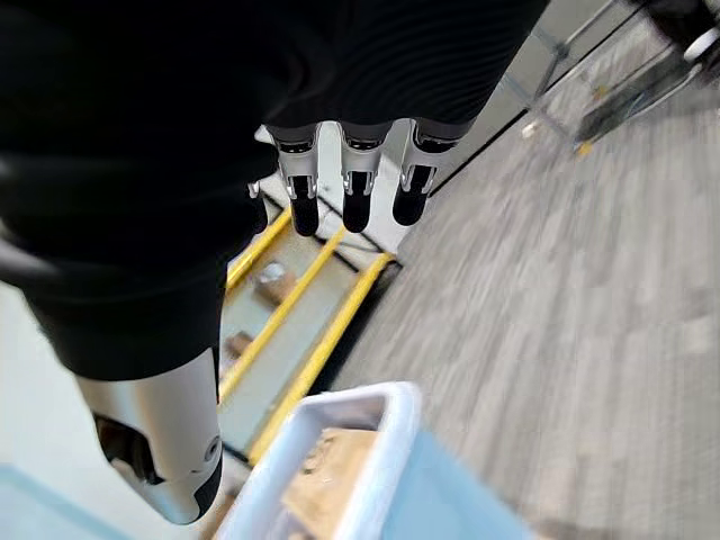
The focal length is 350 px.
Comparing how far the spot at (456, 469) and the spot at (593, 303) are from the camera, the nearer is the spot at (456, 469).
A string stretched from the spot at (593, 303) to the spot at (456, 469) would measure 635 millimeters.
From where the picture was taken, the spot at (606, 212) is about 960 millimeters away.
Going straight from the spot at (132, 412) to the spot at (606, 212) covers 1183 millimeters.
